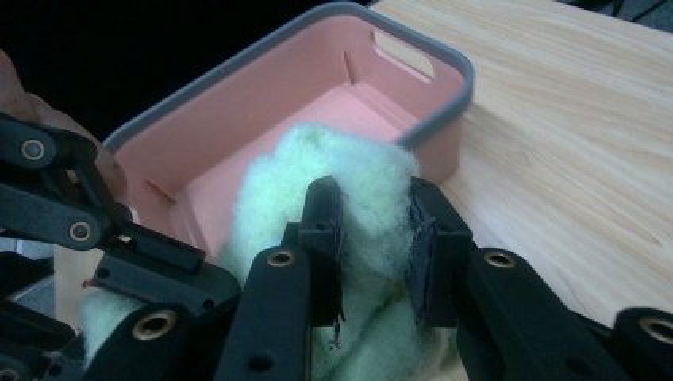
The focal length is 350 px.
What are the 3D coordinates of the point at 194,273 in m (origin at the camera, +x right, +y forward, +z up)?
(-0.036, 0.088, -0.021)

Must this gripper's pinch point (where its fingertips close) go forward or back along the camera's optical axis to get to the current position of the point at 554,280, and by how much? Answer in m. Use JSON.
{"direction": "forward", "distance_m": 0.108}

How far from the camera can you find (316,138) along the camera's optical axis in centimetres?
10.0

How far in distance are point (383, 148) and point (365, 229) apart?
26 millimetres

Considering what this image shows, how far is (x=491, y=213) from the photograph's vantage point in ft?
0.846

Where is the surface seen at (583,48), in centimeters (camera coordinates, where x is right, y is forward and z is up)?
(23.6, 32.7, 13.5)

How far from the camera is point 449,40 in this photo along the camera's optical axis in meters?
0.385

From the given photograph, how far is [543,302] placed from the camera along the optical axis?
0.058 m

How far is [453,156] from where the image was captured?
0.266 m

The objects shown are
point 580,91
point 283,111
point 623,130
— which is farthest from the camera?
point 283,111

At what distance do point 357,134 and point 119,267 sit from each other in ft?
0.910

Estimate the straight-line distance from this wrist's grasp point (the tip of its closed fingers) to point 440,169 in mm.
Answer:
170

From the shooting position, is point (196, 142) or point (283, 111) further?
point (283, 111)

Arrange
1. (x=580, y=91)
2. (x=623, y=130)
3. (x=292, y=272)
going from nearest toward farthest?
(x=292, y=272) → (x=623, y=130) → (x=580, y=91)

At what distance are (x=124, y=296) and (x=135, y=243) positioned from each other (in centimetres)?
1.6

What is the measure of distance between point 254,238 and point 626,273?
0.779ft

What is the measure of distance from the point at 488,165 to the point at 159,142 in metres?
0.292

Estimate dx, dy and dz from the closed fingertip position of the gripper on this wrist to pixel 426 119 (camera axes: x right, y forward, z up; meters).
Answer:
(0.046, 0.098, 0.049)

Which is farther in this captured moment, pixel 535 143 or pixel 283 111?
pixel 283 111

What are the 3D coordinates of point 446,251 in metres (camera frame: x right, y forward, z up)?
(0.024, 0.075, -0.013)

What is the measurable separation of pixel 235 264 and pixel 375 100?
29.3cm

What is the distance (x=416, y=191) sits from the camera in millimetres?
93

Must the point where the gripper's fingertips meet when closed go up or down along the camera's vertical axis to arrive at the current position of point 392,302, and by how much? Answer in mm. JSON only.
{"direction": "down", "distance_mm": 22}

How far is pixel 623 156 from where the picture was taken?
0.839 feet

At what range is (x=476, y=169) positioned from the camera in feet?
0.929

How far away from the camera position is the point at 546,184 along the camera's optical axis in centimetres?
25.9
